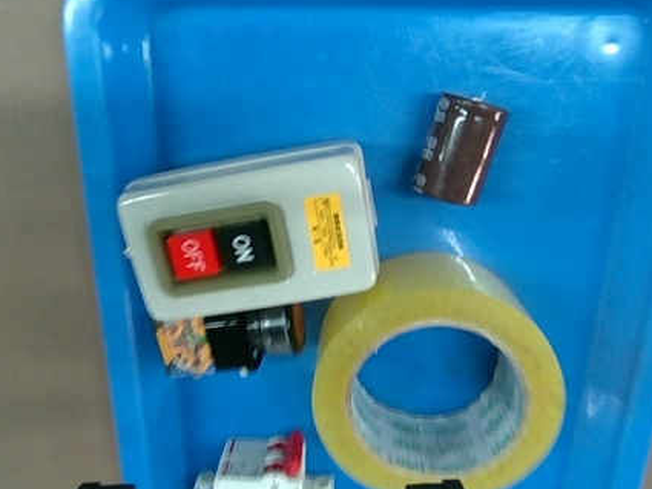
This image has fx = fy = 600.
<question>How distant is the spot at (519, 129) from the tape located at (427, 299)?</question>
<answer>3.6 inches</answer>
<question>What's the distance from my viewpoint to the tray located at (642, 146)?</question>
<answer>10.5 inches</answer>
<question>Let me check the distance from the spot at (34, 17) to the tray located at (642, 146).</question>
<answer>10.7 inches</answer>
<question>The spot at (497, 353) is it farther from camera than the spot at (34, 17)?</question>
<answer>yep</answer>
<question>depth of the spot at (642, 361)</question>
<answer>10.8 inches</answer>
